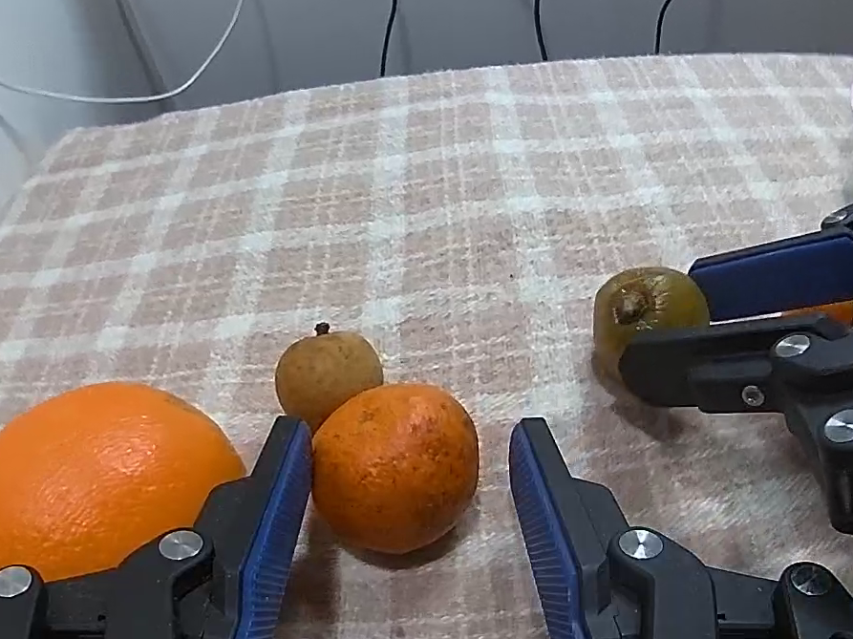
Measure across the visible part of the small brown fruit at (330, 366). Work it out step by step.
Actual size ≈ 2.7 cm
Endpoints: (279, 401), (368, 341)
Size in the image = √((368 - 279)² + (401 - 341)²) = 107 px
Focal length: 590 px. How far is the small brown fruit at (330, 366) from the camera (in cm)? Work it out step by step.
Distance from the camera = focal length · actual size / size in the image = 590 · 2.7 / 107 = 14.9 cm
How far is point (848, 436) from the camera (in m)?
0.062
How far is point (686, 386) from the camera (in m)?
0.120
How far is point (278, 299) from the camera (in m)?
0.189
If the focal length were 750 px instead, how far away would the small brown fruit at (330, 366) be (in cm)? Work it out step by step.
Distance from the camera = focal length · actual size / size in the image = 750 · 2.7 / 107 = 18.9 cm
